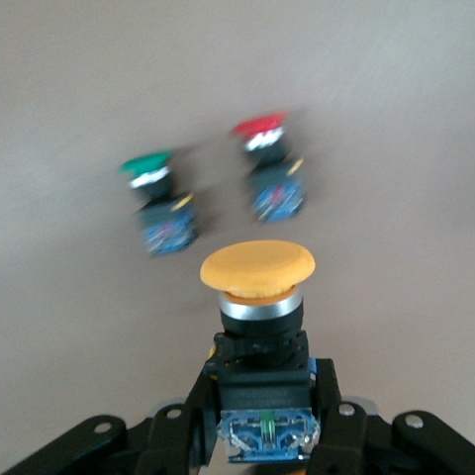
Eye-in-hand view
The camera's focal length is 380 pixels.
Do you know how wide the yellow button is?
38 millimeters

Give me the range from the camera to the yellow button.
126 millimeters

